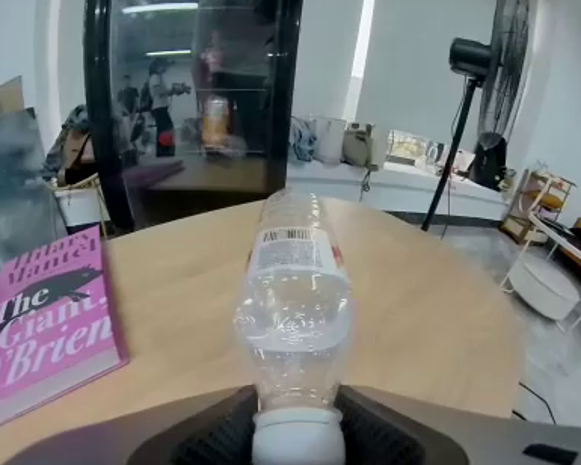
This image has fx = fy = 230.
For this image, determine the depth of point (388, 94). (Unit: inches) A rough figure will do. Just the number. 54
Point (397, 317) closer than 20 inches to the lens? yes
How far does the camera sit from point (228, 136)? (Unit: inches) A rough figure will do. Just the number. 18
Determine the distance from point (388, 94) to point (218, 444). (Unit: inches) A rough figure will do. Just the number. 70
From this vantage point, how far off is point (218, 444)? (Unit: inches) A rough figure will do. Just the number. 2
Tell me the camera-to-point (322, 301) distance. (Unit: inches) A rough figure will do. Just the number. 4
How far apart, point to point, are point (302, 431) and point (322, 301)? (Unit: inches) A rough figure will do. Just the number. 2
